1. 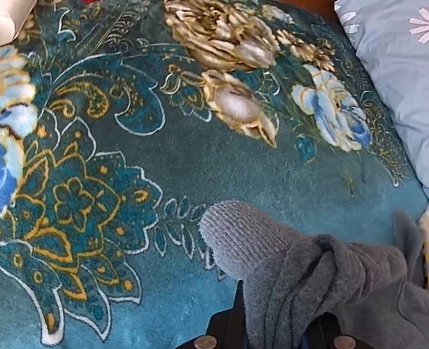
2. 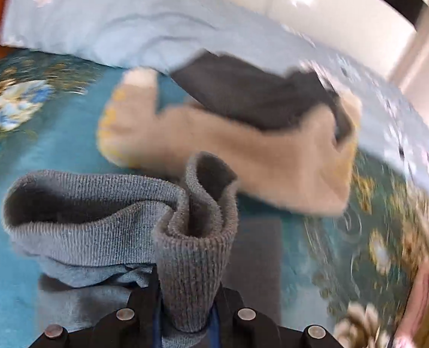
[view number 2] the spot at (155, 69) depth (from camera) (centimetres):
49.0
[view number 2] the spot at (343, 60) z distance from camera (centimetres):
87.1
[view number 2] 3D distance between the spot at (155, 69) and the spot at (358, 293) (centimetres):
58.7
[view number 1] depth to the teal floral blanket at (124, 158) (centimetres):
24.8
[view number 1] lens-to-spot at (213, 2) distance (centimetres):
46.0
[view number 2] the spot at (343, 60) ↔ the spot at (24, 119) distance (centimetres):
118.9
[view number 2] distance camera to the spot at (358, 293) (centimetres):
27.0
